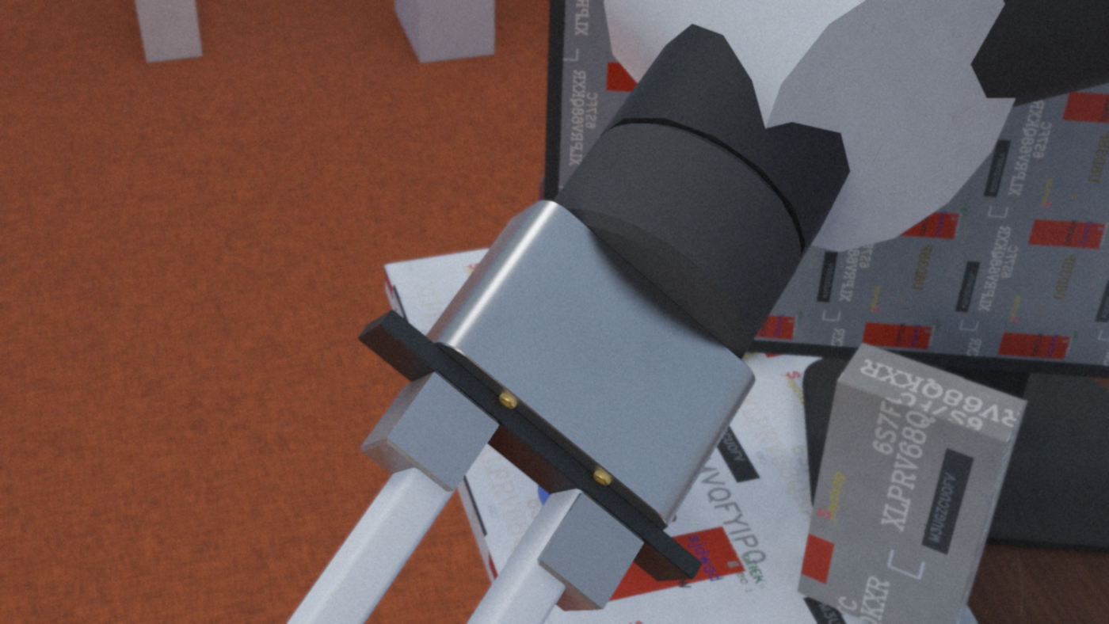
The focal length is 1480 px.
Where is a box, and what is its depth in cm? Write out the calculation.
Pixel: (906, 490)
Endpoints: (820, 469), (991, 520)
Size in the image = sqrt((991 - 820)^2 + (520 - 469)^2) = 178 px
Physical size: about 9.7 cm
Depth = focal length * physical size / size in the image = 1480 * 9.7 / 178 = 80.7 cm
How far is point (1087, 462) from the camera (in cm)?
99.5
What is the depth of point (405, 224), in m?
2.820
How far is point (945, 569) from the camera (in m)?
0.840
